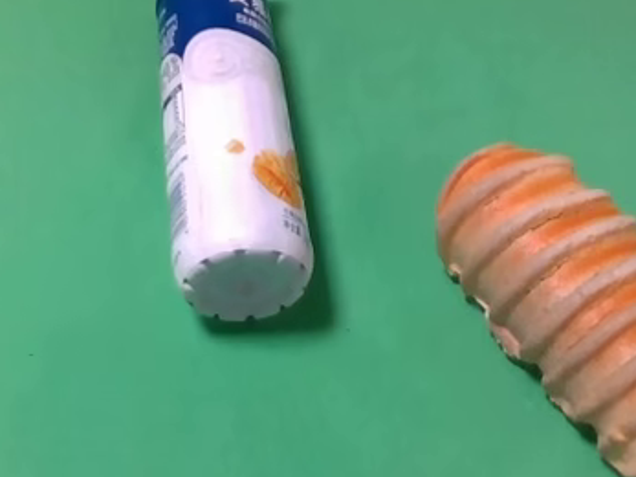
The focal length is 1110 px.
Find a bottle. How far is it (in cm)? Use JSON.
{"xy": [233, 173], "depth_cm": 34.0}
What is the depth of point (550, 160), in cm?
35.0
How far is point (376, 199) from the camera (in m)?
0.41
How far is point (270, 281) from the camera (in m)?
0.34
